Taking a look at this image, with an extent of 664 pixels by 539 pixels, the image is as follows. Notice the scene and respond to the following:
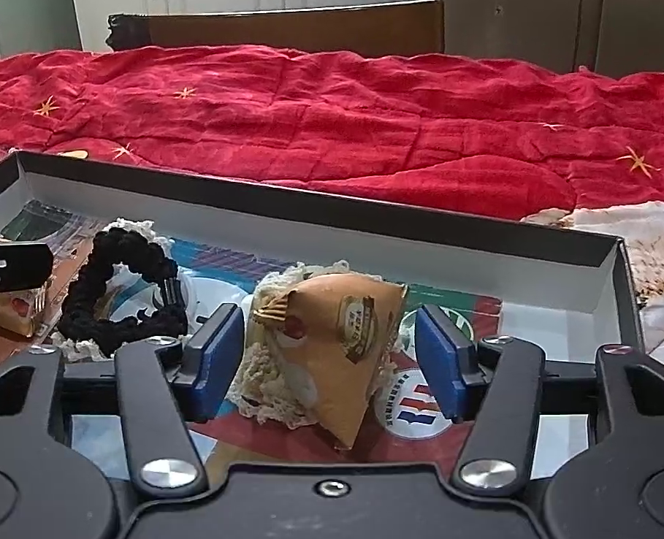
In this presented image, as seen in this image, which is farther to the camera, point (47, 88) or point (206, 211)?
point (47, 88)

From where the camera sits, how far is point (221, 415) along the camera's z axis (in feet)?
0.608

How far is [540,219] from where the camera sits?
275 mm

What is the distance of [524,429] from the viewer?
0.070 m

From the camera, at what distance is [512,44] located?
1155mm

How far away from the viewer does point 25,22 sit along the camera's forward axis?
1.716 meters

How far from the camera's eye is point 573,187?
295 mm

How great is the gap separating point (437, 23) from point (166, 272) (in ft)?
1.712

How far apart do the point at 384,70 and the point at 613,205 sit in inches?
8.96

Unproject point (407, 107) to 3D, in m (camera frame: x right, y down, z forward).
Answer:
(0.056, -0.118, 0.385)

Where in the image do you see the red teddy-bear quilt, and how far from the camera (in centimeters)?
(371, 116), 36.5 centimeters

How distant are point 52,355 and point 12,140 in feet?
1.252

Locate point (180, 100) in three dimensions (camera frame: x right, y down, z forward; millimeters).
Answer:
(-121, -131, 403)

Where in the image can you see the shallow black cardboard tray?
[619,277]

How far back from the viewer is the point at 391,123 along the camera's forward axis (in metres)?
0.354

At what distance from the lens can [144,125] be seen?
1.256ft

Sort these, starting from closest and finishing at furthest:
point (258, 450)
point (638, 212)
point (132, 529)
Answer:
1. point (132, 529)
2. point (258, 450)
3. point (638, 212)

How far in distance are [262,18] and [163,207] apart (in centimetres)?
49.9

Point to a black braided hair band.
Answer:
(123,284)

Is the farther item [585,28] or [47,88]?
[585,28]
